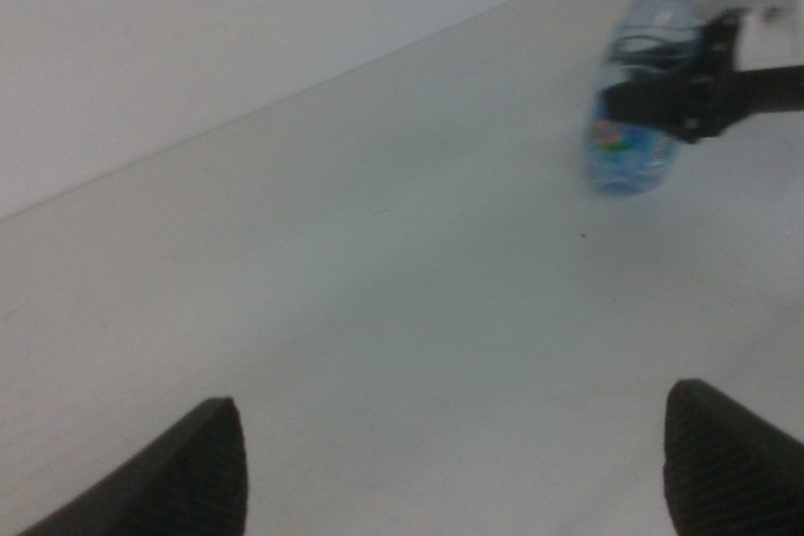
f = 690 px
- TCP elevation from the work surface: 23 cm
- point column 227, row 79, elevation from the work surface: 5 cm
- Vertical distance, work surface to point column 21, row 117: 8 cm
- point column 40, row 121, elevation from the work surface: 7 cm
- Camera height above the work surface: 33 cm
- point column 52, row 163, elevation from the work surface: 4 cm
